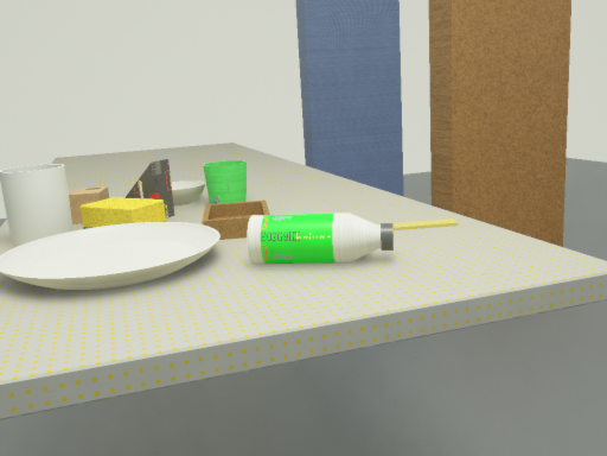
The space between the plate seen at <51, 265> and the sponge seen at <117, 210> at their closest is 0.031 m.
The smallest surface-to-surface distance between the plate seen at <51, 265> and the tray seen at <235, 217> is 0.007 m.
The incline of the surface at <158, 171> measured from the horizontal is 89°.
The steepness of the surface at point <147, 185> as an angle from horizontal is 89°.
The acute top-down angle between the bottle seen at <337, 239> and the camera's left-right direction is 9°.
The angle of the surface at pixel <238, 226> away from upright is 0°.
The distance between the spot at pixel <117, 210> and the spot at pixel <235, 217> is 0.186 m.
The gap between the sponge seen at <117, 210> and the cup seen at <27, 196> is 0.021 m.
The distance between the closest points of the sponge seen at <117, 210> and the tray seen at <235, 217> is 0.063 m.
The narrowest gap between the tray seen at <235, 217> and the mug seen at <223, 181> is 0.115 m.
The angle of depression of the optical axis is 13°.
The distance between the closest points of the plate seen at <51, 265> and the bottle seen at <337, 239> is 0.044 m.
